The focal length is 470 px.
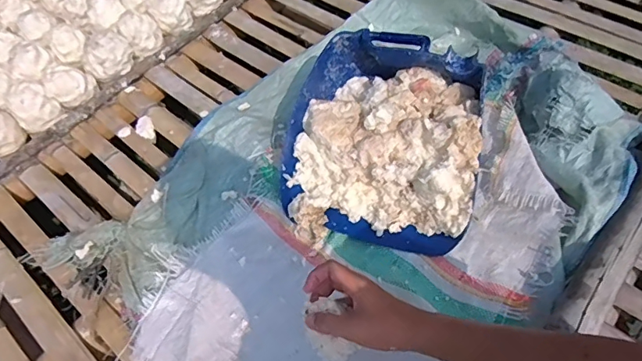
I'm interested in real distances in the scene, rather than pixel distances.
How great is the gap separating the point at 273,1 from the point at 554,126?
719 millimetres

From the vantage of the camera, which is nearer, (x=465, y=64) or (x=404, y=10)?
(x=465, y=64)

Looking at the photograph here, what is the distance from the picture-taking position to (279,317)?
0.67 m

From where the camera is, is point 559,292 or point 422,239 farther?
point 422,239

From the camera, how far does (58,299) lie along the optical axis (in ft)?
2.50

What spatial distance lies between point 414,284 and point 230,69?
618 millimetres

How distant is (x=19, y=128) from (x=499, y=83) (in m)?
0.90

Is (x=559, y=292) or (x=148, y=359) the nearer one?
(x=559, y=292)

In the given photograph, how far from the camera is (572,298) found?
0.55 metres

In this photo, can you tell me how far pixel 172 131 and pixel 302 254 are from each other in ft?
1.26

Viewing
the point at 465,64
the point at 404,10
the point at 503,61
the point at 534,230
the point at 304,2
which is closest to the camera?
the point at 534,230

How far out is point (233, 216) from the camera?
778 mm

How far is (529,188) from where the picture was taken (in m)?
0.67

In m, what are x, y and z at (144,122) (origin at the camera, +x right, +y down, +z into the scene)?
(-0.337, -0.111, 0.955)

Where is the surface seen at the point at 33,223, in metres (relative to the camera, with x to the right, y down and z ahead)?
(-0.489, 0.075, 0.863)

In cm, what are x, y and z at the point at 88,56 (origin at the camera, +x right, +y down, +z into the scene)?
(-45.5, -24.4, 99.6)

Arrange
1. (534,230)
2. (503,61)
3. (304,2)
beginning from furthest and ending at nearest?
1. (304,2)
2. (503,61)
3. (534,230)

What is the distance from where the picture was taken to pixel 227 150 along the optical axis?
86.6 centimetres

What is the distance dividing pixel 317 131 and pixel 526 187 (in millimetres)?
331

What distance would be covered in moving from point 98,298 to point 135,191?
19.5cm

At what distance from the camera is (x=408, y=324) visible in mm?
484

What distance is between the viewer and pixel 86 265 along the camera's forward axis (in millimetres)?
777

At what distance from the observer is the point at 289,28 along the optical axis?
108.1cm
